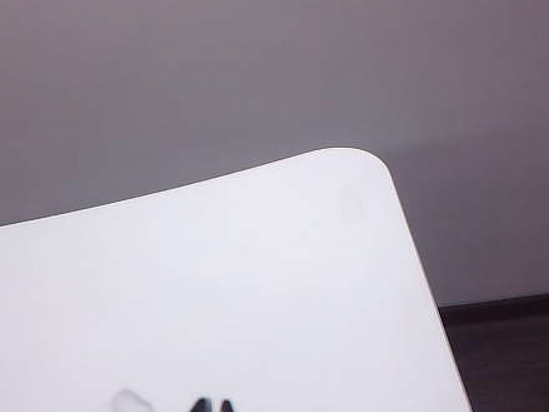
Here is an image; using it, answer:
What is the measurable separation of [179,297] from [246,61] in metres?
0.453

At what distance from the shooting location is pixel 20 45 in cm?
75.1

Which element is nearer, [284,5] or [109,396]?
[109,396]

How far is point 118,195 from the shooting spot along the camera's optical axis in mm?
935

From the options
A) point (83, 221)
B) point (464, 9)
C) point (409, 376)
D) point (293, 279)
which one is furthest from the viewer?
point (464, 9)

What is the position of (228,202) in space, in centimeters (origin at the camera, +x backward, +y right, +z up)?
(-47.0, -3.8, 0.3)

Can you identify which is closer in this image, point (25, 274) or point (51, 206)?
point (25, 274)

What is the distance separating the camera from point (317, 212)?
1.447 feet

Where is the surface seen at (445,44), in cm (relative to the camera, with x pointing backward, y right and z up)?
(-74.6, 22.5, 21.2)

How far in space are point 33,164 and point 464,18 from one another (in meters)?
0.666

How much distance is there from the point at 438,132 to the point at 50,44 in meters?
0.558

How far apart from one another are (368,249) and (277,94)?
0.447m

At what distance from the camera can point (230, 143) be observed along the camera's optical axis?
0.864 meters

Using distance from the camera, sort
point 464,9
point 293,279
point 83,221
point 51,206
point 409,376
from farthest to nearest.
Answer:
point 51,206, point 464,9, point 83,221, point 293,279, point 409,376

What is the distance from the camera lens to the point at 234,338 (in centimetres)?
36.3

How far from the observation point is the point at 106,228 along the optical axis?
47.1 cm

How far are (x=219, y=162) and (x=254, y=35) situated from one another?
223 mm

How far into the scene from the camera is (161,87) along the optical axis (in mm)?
797

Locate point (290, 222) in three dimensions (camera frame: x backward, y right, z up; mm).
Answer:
(-437, 12, -12)

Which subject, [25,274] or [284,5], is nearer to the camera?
[25,274]

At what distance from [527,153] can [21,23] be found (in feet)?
2.428

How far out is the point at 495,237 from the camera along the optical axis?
1.000m

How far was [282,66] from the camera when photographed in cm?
77.2
